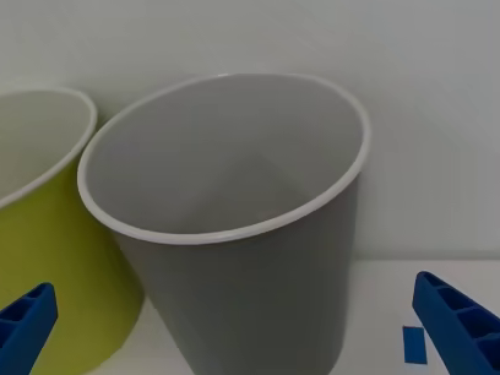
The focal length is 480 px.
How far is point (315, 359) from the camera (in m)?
0.388
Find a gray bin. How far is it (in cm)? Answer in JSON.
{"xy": [226, 289], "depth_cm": 29.8}
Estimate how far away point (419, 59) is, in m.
0.389
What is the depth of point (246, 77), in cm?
41.9
